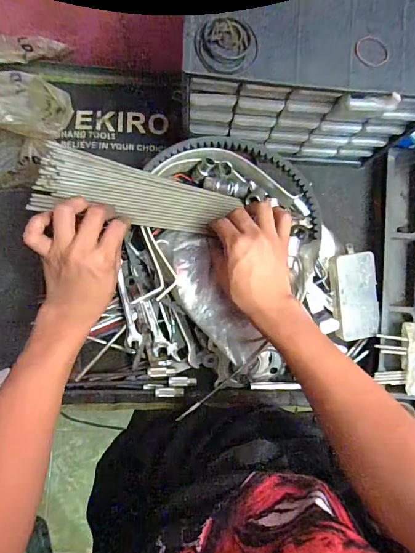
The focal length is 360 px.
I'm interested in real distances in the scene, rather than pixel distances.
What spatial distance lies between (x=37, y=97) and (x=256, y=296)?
39.3cm

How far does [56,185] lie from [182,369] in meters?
0.301

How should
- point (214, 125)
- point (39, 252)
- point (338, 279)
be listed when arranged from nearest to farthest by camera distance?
point (39, 252) → point (214, 125) → point (338, 279)

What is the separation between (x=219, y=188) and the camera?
0.501 metres

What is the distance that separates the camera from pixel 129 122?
55.9 cm

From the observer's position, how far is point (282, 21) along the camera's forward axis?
0.373m

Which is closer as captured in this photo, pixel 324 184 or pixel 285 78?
pixel 285 78

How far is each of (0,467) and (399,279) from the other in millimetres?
571

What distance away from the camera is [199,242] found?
489 mm

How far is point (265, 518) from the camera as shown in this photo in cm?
29.6

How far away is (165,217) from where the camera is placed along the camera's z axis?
47.4cm

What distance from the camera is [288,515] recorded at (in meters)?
0.297

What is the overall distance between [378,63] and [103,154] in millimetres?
382

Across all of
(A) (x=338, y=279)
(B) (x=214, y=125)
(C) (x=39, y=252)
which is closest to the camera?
(C) (x=39, y=252)

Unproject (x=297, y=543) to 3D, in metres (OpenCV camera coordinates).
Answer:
(0.063, 0.188, 0.255)

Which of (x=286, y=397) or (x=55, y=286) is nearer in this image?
(x=55, y=286)

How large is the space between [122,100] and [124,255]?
26.0 centimetres

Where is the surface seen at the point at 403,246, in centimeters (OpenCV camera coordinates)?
(31.7, -4.9, 58.4)

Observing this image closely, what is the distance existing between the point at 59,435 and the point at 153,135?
1095mm

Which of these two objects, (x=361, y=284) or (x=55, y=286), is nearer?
(x=55, y=286)

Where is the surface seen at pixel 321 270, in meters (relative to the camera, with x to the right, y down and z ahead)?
(0.179, -0.010, 0.566)

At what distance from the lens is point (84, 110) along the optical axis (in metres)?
0.554

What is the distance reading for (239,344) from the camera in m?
0.466
